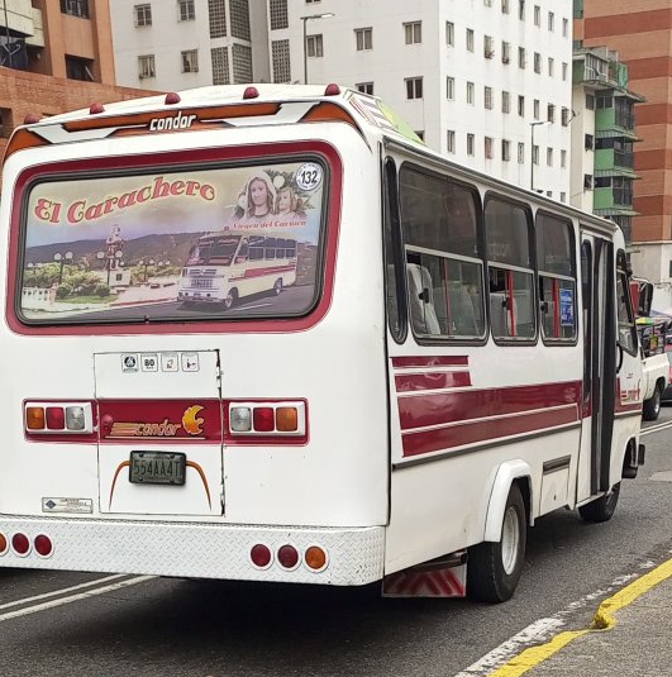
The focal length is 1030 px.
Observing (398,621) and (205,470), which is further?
(398,621)

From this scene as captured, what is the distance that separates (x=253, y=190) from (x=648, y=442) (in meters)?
13.1

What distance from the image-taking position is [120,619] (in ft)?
21.5

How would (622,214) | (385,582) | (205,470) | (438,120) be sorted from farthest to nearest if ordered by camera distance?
(622,214) > (438,120) > (385,582) > (205,470)

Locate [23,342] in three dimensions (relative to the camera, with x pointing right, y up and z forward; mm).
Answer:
(-1782, -22, 5832)

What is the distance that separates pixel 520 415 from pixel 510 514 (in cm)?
68

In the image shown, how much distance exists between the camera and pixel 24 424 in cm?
579

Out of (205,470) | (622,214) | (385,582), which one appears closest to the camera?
(205,470)

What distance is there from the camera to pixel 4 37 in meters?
32.4

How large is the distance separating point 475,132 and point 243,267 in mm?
55695

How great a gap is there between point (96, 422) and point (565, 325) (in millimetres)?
4014

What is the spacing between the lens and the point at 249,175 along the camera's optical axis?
5.48 meters

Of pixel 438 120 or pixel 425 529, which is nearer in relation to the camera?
pixel 425 529

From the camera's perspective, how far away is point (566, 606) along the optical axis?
6.75 metres

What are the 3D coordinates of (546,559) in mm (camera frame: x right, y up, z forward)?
(1679, -1771, 8250)

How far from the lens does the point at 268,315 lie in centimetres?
535

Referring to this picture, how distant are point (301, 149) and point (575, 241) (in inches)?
148

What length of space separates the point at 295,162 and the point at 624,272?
5.36 metres

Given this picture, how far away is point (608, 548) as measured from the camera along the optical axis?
8666mm

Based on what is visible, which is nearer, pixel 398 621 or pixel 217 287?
pixel 217 287

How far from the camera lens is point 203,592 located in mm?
7267

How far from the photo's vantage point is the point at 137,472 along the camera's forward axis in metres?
5.50

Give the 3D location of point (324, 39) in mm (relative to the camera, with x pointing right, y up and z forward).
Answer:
(-648, 16927, 58216)
